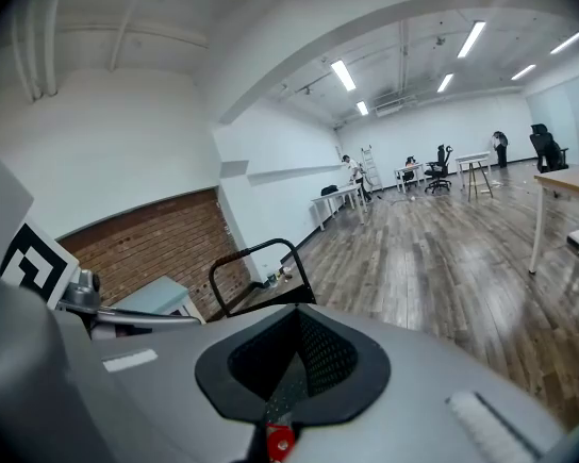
I need the actual distance from pixel (343, 226) to pixel (275, 221), not the on-screen one. Reply in plain English.
Estimated: 5.1 ft.
Roughly how far is pixel (358, 145) from pixel (321, 221) in the actual scene? Reply in plain English.
About 12.7 ft.
Tell me how far into the scene pixel (294, 276) sits, measured from the camera. Reply in plain English.
Maybe 6.7 ft.
What's the range from the camera to pixel (275, 221)? Reply in plain English.
Looks like 8.2 ft.
Is pixel (343, 226) at less than 6 ft from the camera? Reply YES or NO.
NO
Report the depth value at pixel (321, 221). Reply in plain English.
11.6 ft or so.
Of the two, pixel (440, 209) and pixel (261, 91), which one is farther back? Reply in plain English.
Pixel (440, 209), by depth.
What's the distance to pixel (358, 145) from the camera position? Reply in plain English.
That's 17.0 ft.
